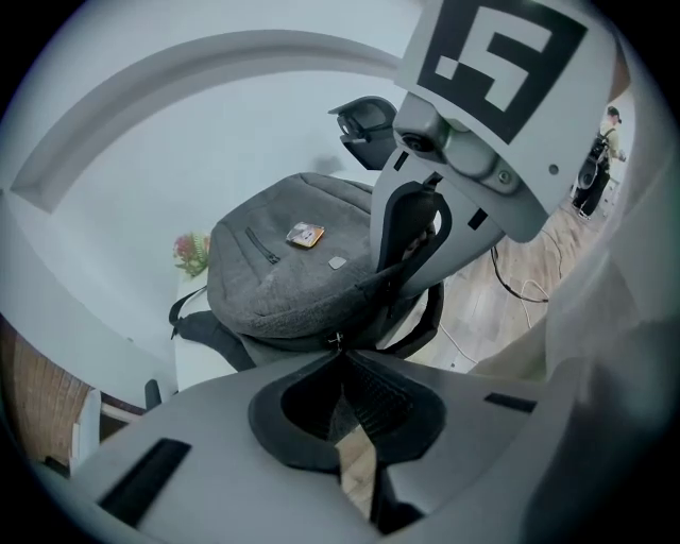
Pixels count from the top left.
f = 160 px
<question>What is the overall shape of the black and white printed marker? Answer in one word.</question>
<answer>Square</answer>
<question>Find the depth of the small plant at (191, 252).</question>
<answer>Roughly 33.4 cm.</answer>
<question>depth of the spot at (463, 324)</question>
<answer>Roughly 82.5 cm.</answer>
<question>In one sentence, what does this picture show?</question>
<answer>It shows a wide-angle view past a gripper's pale grey parts toward a dark grey backpack with small items on top.</answer>
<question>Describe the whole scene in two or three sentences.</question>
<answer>A dark grey backpack rests on a white surface in front of a pale wall, with a couple of small items lying on top of it. Pale grey gripper parts with black pads fill much of the foreground, and one part carries a black and white square marker. A person stands in the background on the right, near a light wood floor with cables on it.</answer>
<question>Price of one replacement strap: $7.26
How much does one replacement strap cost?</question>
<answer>One replacement strap costs $7.26.</answer>
